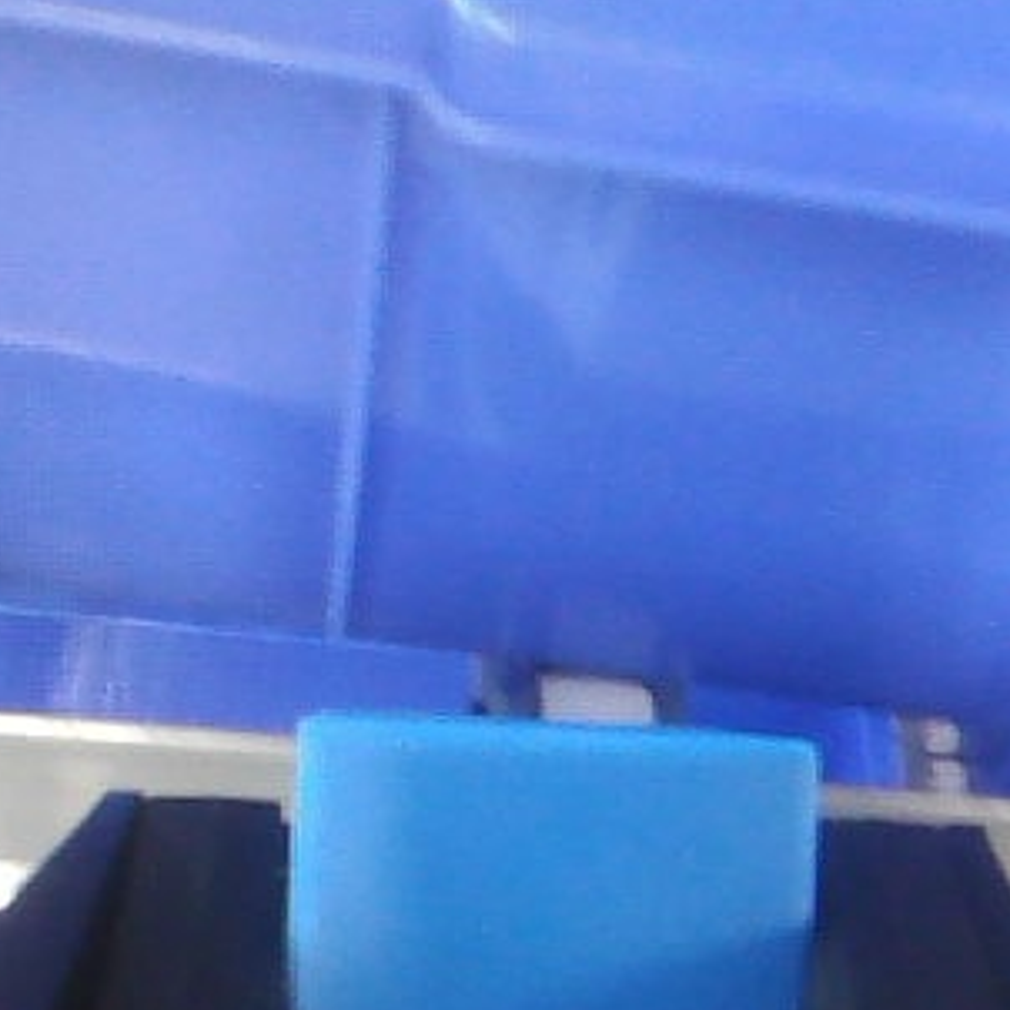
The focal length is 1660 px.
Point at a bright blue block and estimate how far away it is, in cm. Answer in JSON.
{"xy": [553, 918], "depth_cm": 10.2}
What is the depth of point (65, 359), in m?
0.240
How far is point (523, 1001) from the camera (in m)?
0.103
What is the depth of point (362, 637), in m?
0.312
